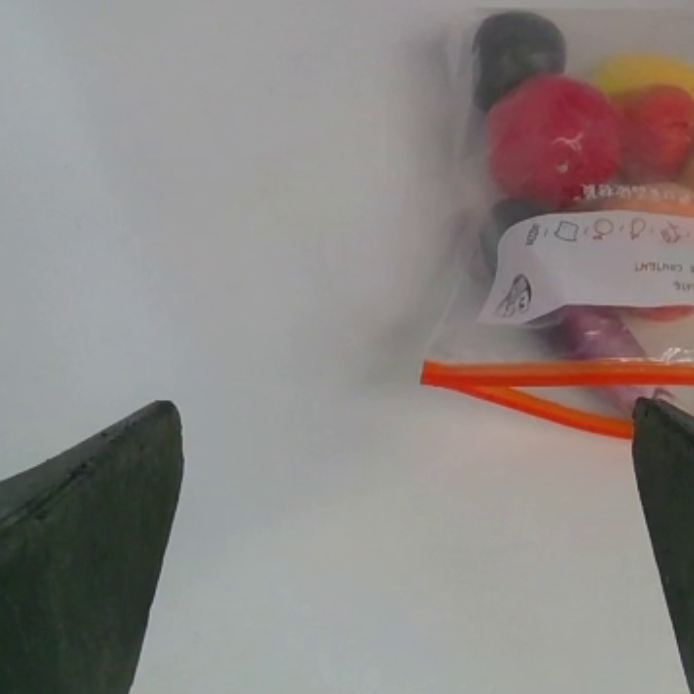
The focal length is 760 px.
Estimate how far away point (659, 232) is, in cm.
36.4
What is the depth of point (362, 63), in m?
0.501
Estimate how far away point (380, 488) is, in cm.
37.6
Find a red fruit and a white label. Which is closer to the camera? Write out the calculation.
Red fruit: at (553, 131), depth ≈ 40.0 cm
White label: at (582, 257), depth ≈ 35.4 cm
Compare the depths: 35.4 < 40.0
Answer: white label
